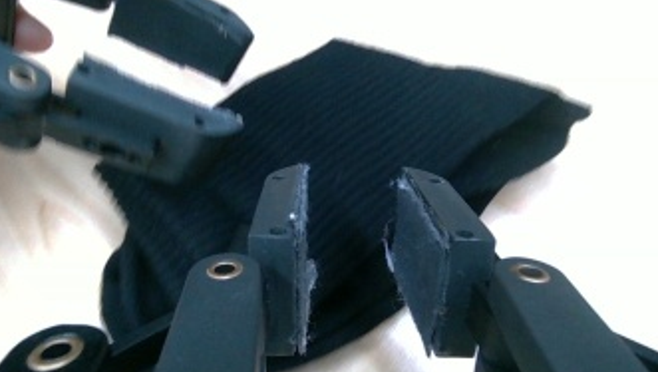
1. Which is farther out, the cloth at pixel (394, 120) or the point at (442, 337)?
the cloth at pixel (394, 120)
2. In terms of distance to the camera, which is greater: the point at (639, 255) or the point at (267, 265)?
the point at (639, 255)
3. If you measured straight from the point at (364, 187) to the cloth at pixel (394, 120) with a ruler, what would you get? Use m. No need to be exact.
0.03 meters
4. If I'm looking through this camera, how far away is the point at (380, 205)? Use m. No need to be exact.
0.13 meters
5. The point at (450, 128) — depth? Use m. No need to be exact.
0.14 meters
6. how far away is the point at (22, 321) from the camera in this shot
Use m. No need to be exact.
0.14 meters
